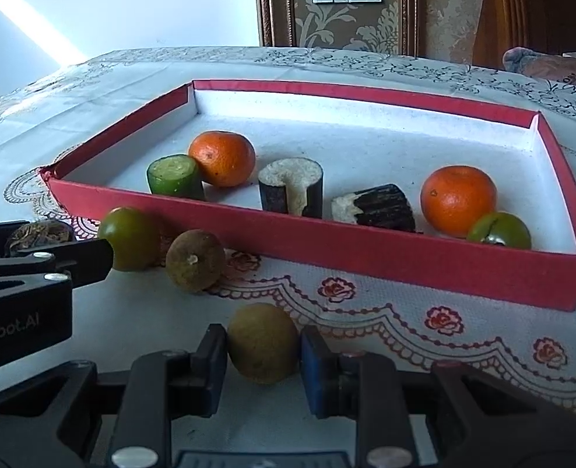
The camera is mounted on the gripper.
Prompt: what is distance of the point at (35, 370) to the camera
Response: Somewhere near 16.2 centimetres.

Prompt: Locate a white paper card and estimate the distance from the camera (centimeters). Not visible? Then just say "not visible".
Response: not visible

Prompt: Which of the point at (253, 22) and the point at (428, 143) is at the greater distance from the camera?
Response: The point at (253, 22), it's more distant.

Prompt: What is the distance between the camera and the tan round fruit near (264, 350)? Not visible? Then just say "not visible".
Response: Close to 13.2 centimetres.

